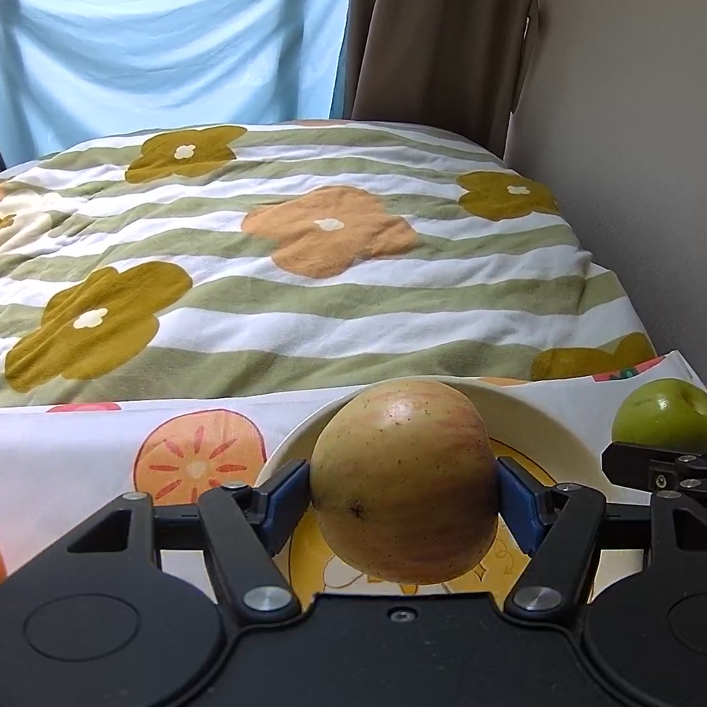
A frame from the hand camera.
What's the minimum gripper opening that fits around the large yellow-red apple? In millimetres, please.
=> The estimated width of the large yellow-red apple is 54 mm.
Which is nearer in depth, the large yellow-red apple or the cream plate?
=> Checking the large yellow-red apple against the cream plate, the one with less depth is the large yellow-red apple.
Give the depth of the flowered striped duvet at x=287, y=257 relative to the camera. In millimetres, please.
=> The camera's distance to the flowered striped duvet comes out to 669 mm.
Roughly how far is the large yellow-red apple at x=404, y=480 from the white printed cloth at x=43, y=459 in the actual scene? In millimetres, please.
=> Measured in 3D, the distance from the large yellow-red apple to the white printed cloth is 250 mm.
